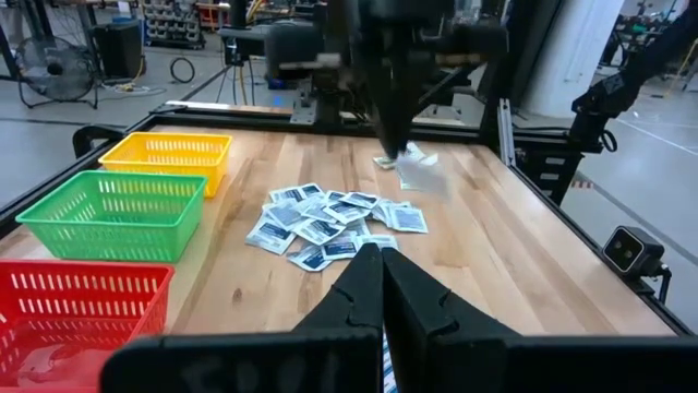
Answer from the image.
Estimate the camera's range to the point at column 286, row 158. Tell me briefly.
The distance from the camera to the point at column 286, row 158 is 52.8 centimeters.
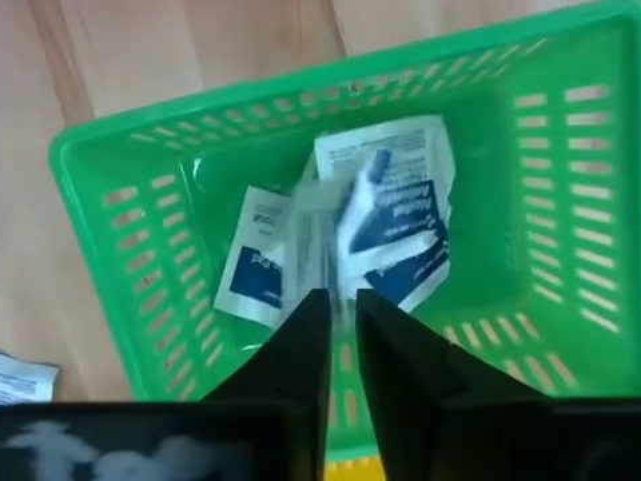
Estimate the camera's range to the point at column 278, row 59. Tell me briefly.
The distance from the camera to the point at column 278, row 59 is 15.9 centimeters.
